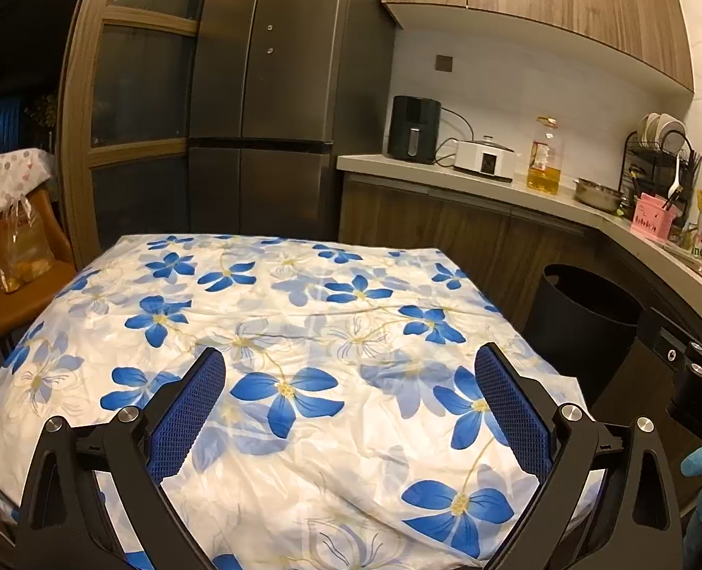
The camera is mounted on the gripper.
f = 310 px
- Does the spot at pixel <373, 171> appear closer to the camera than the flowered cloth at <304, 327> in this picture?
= no
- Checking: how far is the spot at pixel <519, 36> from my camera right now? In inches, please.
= 36.3
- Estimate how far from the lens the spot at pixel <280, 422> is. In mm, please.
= 251
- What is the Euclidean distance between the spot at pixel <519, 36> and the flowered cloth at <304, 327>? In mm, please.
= 1561
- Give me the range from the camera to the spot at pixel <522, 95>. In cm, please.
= 114.6
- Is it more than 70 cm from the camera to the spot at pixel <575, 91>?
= yes
